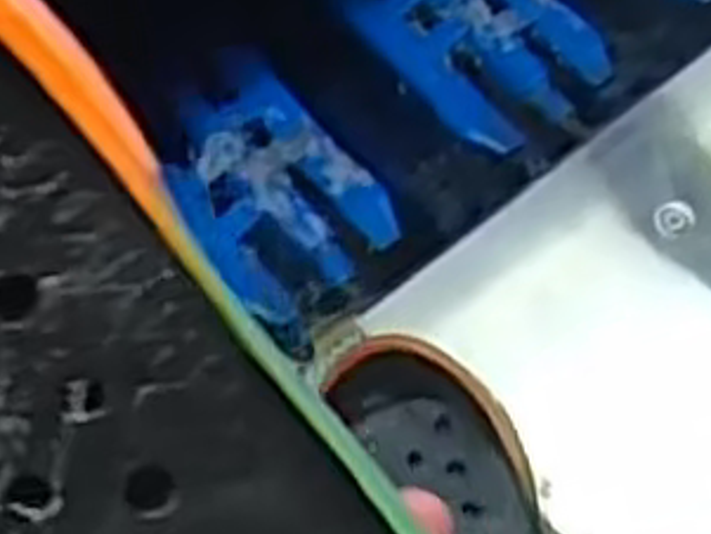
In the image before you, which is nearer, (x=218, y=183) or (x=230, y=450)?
(x=230, y=450)

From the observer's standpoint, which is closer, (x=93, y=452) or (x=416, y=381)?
(x=93, y=452)

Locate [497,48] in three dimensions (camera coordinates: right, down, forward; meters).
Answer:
(0.071, -0.110, 0.772)

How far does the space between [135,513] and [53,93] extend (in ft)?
0.224

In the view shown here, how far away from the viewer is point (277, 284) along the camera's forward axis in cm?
71.8

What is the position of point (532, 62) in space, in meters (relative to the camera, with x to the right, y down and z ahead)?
(0.088, -0.102, 0.765)

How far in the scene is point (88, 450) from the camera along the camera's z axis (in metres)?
0.250

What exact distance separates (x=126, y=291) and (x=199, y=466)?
3.1 cm

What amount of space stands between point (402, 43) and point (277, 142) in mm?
89

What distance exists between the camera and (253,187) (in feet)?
2.418

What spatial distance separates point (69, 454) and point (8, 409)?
0.039 feet

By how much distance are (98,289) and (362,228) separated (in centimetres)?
49.2

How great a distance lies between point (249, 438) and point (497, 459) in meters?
0.370

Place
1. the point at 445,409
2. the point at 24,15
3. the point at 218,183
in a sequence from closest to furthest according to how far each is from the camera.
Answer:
the point at 24,15 → the point at 445,409 → the point at 218,183

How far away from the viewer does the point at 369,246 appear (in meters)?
0.727

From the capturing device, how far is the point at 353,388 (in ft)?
2.060

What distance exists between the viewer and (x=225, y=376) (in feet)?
0.828

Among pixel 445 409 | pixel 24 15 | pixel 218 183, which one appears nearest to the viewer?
pixel 24 15

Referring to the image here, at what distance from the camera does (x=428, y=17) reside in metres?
0.788

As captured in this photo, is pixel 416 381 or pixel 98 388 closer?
pixel 98 388

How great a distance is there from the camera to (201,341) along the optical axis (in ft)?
0.821

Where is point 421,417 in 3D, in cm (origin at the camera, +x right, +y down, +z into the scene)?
(2.7, 6.1, 62.7)

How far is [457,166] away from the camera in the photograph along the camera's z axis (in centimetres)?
92.6
